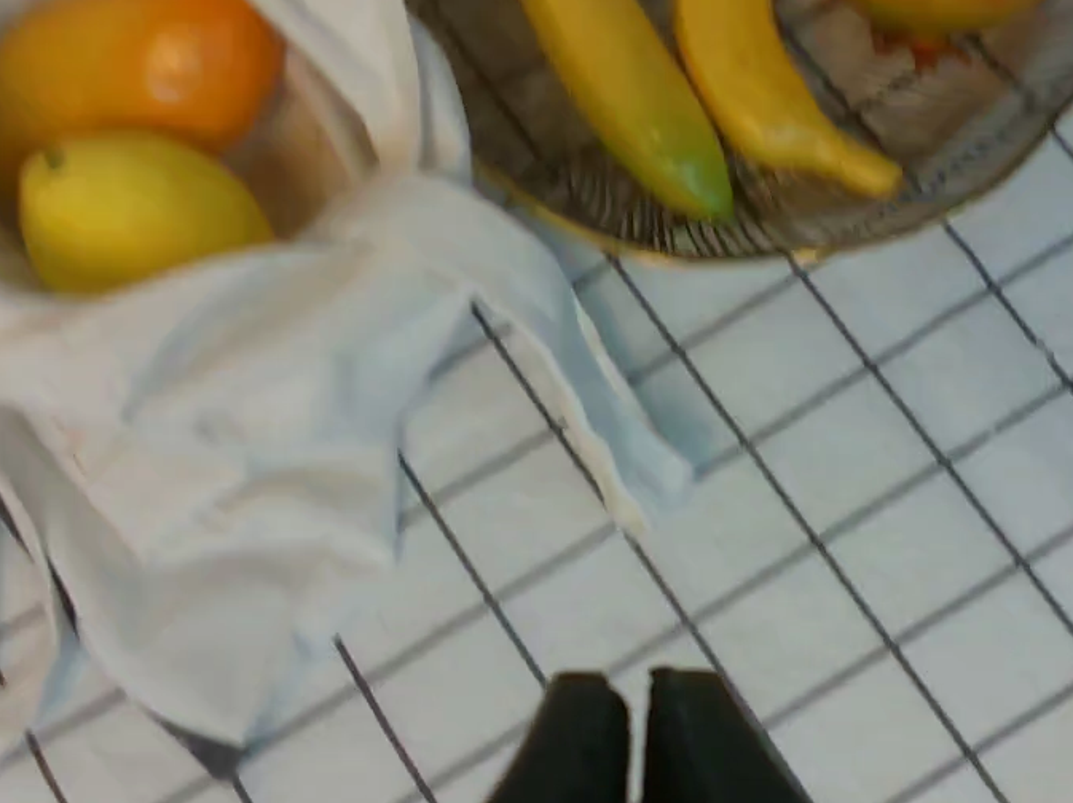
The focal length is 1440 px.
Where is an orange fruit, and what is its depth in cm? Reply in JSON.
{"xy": [126, 67], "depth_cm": 42.7}
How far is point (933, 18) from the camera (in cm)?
43.9
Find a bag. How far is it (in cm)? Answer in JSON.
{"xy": [182, 437], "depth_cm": 38.6}
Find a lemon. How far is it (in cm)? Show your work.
Pixel: (136, 211)
Endpoints: (23, 237), (228, 172)
Apparent size = √((228 − 23)² + (237 − 172)²) = 215 px
True size ≈ 5.8 cm
Depth = focal length × true size / apparent size = 1440 × 5.8 / 215 = 38.8 cm
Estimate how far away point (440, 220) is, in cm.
37.9
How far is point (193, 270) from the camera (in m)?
0.360
